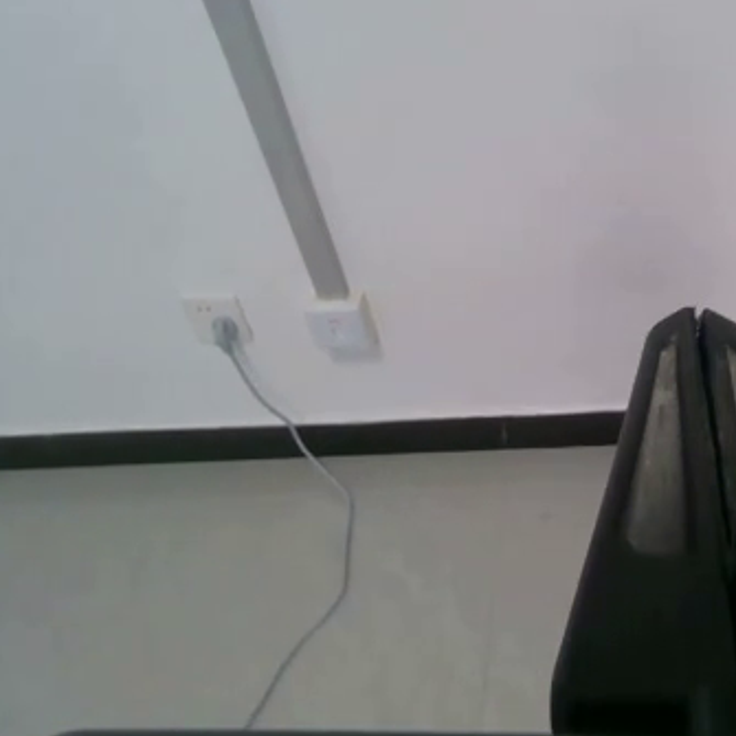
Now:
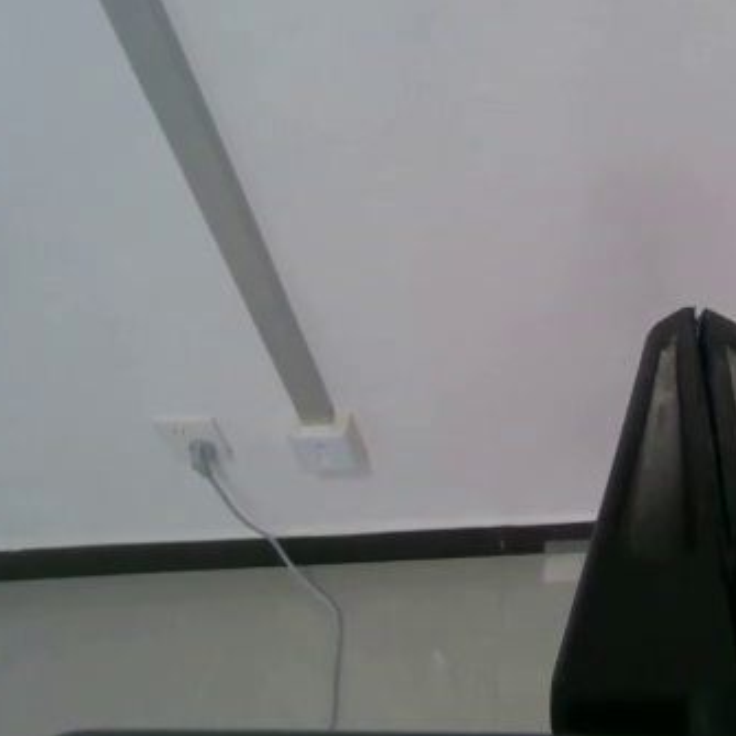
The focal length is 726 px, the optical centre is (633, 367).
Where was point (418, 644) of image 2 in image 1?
[426, 523]
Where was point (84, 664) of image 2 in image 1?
[113, 539]
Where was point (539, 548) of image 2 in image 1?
[539, 443]
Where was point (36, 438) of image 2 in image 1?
[72, 314]
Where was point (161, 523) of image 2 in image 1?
[184, 410]
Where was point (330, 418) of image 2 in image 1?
[345, 294]
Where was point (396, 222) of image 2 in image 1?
[410, 88]
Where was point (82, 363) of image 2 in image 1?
[118, 234]
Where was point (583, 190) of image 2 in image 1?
[581, 56]
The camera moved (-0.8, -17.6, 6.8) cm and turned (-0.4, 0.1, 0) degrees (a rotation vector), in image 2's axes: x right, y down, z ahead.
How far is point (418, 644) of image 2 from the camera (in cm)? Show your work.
Match in image 1: (426, 523)
Lens distortion: small
Without the rotation = (426, 523) rotated by (0.4, -0.1, 0) degrees = (425, 518)
Shift in y = 518 - 644 = -126 px
Pixels from centre = 518 - 367 = 151 px
Depth = (focal length * move down - pixels from centre * move ahead) / shift = (726 * (-17.6) - 151 * 6.8) / (-126) = (-12777.6 - 1026.8) / (-126) = -13804.4 / (-126) = 109.6 cm
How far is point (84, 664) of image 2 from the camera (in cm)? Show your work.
Match in image 1: (113, 539)
Lens distortion: small
Without the rotation = (113, 539) rotated by (0.4, -0.1, 0) degrees = (112, 534)
Shift in y = 534 - 664 = -130 px
Pixels from centre = 534 - 367 = 167 px
Depth = (focal length * move down - pixels from centre * move ahead) / shift = (726 * (-17.6) - 167 * 6.8) / (-130) = (-12777.6 - 1135.6) / (-130) = -13913.2 / (-130) = 107.0 cm
